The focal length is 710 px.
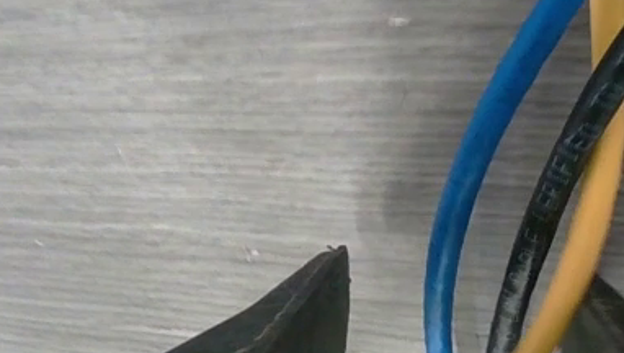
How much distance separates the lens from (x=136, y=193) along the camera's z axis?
194 mm

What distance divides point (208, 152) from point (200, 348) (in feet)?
0.27

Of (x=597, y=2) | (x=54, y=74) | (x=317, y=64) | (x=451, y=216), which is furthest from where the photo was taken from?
(x=54, y=74)

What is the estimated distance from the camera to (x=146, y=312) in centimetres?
21.7

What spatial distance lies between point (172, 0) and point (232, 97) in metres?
0.02

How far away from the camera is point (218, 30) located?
0.16 m

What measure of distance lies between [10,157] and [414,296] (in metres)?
0.12

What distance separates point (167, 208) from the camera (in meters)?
0.19

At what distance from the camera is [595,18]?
4.14 inches

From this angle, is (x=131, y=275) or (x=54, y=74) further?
(x=131, y=275)

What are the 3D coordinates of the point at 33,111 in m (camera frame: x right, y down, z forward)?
(-0.068, -0.016, 0.197)

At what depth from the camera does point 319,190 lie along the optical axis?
0.17 m

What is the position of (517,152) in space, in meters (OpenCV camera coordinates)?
(0.041, -0.005, 0.136)

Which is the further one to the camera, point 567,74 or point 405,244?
point 405,244

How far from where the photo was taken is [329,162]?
16.0 centimetres

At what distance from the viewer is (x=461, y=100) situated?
13.7 cm

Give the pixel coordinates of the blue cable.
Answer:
(512, 93)
